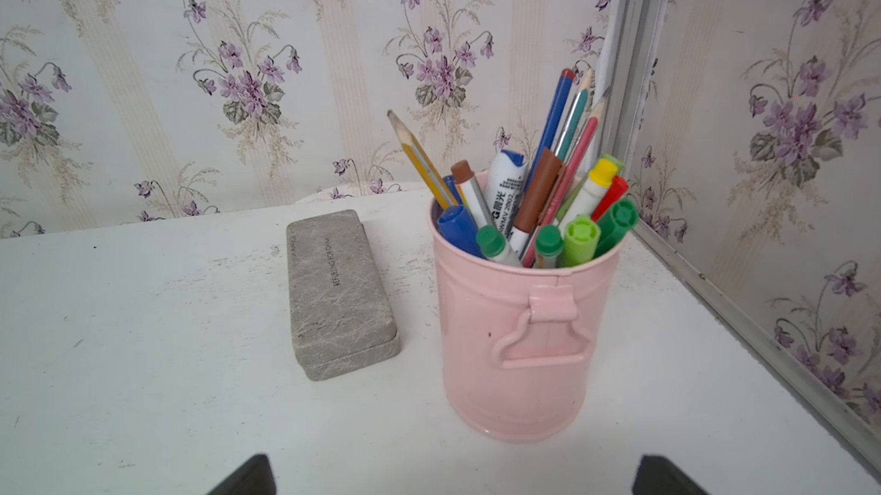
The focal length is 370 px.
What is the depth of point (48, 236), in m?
0.416
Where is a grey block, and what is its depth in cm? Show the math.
Location: (344, 330)
Edge pixels: (290, 306), (380, 279)
Apparent size = sqrt((380 - 290)^2 + (306 - 279)^2) = 94 px
Real size ≈ 6.5 cm
Distance = focal length * real size / apparent size = 370 * 6.5 / 94 = 25.6 cm
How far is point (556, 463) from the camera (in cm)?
20.5
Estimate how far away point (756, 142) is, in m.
0.338
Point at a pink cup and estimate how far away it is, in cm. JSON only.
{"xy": [518, 319], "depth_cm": 16.6}
